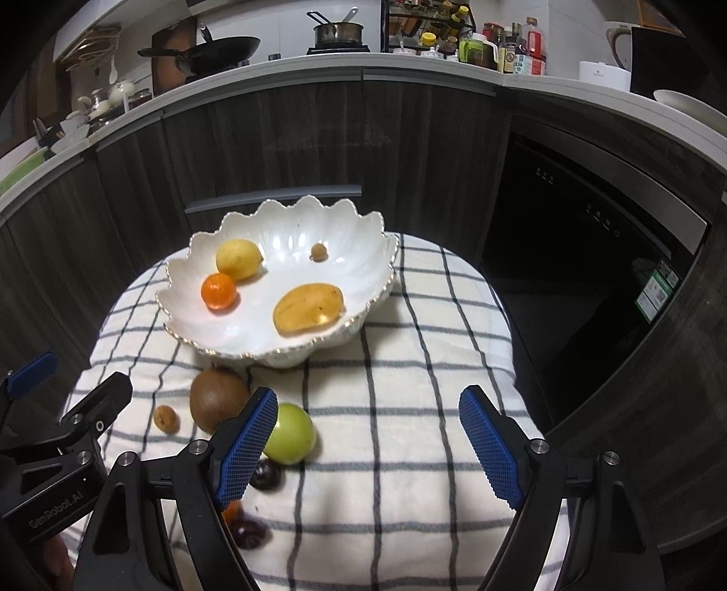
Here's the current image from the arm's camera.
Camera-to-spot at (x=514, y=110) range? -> 0.518 m from the camera.
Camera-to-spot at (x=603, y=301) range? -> 0.355 m from the camera.
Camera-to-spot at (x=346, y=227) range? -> 0.376 m from the camera.
